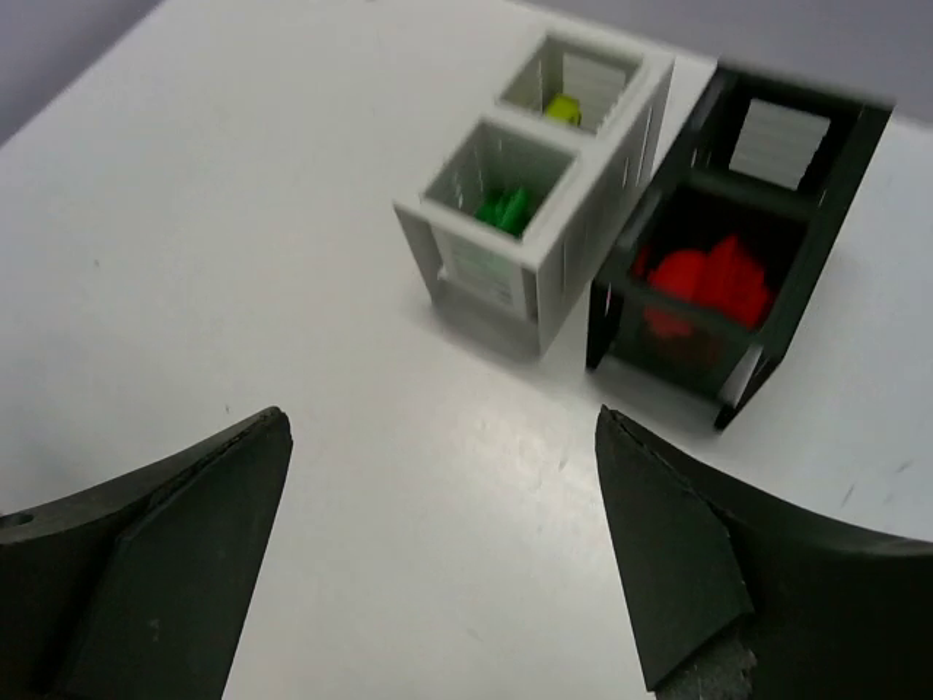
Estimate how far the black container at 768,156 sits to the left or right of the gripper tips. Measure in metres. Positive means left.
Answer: -0.211
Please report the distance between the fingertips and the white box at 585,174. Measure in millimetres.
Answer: 256
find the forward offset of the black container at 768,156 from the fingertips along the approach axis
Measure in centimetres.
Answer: 27.2
